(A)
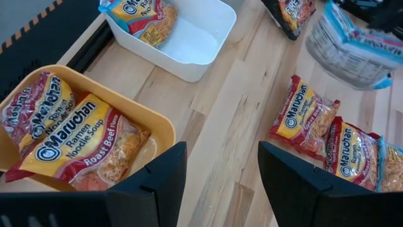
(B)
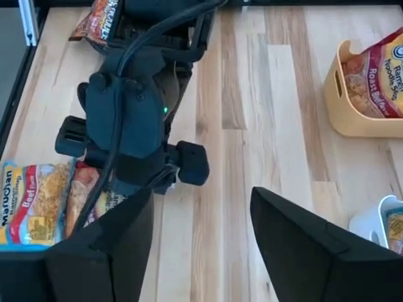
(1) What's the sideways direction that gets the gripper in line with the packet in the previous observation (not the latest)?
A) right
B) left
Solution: A
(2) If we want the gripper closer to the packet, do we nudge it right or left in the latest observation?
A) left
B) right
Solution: B
